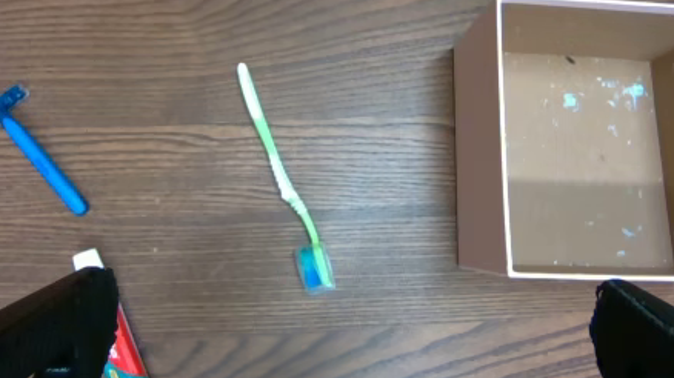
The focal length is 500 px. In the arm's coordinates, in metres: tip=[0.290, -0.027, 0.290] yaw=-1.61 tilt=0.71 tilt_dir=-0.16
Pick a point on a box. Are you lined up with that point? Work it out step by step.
Box: at (619, 180)
Going straight down, the gripper lands at: (309, 259)
Offset right in the image ≈ 0.258 m
Offset up in the image ≈ 0.065 m
Image right, in the arm's axes = (cos(yaw), sin(yaw)) = (cos(-1.61), sin(-1.61)) = (-0.039, -0.999)
Image up, in the arm's axes = (-sin(yaw), cos(yaw)) = (0.999, -0.039)
Move = offset right * image right + offset up * image up = 0.258 * (-0.039, -0.999) + 0.065 * (0.999, -0.039) = (0.055, -0.260) m
Target = tip + move = (0.290, -0.027) + (0.055, -0.260) = (0.345, -0.287) m
Length of the move = sqrt(0.055^2 + (-0.260)^2) = 0.266 m
Lined up (within 0.02 m)? 0.266 >= 0.02, so no
